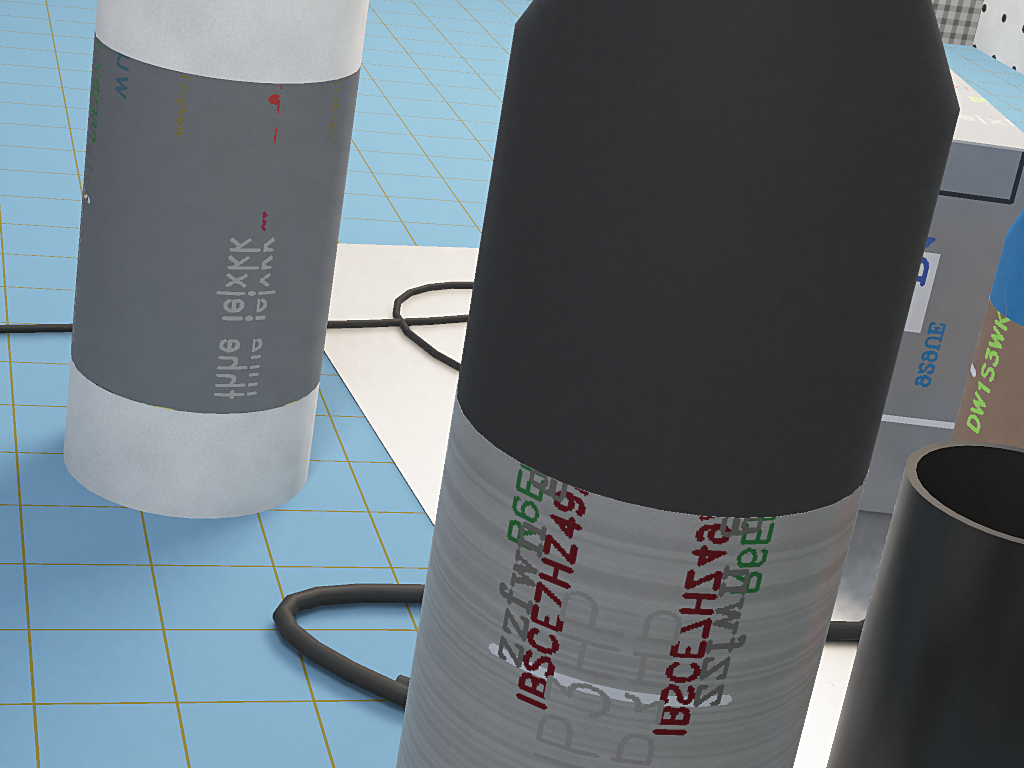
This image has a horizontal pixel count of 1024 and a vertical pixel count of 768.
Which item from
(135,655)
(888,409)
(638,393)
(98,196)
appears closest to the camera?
(638,393)

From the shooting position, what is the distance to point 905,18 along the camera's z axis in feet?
1.147

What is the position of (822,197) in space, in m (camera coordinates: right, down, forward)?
(0.056, -0.033, 0.344)

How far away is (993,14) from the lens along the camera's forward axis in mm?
1657

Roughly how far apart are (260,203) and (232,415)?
0.076 meters

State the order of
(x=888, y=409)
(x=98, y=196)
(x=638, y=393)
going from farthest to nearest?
(x=888, y=409) > (x=98, y=196) > (x=638, y=393)

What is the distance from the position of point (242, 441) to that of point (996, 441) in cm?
25.4

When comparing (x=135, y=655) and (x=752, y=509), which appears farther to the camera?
(x=135, y=655)

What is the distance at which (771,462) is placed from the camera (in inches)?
14.38

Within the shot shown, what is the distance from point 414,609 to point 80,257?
0.166 metres

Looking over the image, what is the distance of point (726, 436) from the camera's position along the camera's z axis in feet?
1.182

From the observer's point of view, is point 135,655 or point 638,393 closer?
point 638,393

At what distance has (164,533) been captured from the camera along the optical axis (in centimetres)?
64.9

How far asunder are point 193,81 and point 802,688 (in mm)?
300

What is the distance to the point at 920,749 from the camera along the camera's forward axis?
1.712ft

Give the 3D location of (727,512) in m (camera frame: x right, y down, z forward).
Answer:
(0.041, 0.025, 0.367)

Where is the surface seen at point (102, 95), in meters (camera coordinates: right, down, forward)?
(-0.133, -0.093, 0.623)

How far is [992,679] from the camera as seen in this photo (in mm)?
507

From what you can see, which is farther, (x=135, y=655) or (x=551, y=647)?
(x=135, y=655)

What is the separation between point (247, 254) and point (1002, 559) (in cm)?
26.5

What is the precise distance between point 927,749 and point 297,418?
0.840 feet

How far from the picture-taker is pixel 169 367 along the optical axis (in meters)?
0.639

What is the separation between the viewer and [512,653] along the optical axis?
0.387 metres
